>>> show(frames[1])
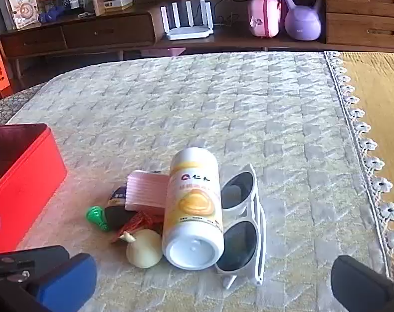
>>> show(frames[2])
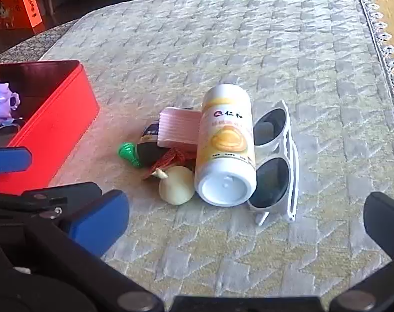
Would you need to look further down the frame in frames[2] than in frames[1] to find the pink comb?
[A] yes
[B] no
B
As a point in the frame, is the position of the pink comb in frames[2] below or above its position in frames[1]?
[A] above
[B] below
A
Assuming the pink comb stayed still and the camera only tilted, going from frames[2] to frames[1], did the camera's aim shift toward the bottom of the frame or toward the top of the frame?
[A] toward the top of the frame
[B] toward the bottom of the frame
A
